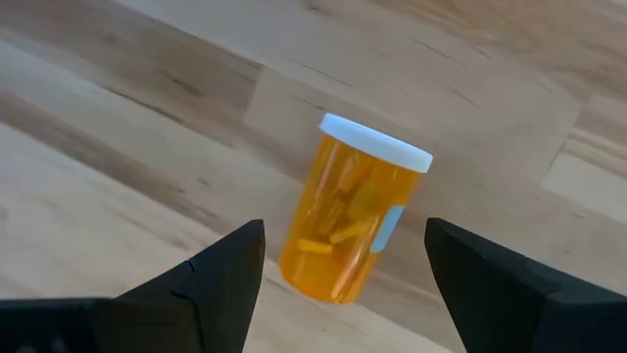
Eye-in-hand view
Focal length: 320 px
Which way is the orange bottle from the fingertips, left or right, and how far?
0.3 cm right to line up with the orange bottle.
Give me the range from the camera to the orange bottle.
Depth: 12.1 cm.
